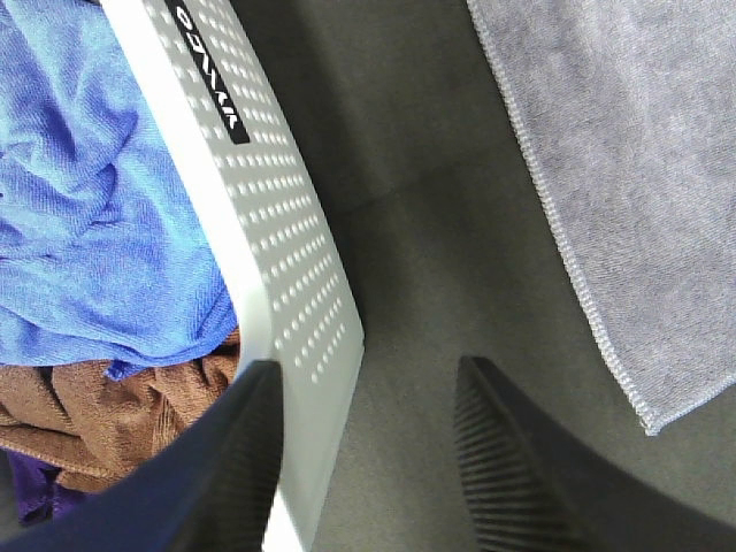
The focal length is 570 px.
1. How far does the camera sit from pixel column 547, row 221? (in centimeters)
I'd estimate 29.9 centimeters.
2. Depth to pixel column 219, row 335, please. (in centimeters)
Pixel column 219, row 335 sits about 26.8 centimeters away.
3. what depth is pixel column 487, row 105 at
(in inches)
11.6 inches, roughly.
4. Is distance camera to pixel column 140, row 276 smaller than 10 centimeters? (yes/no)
No.
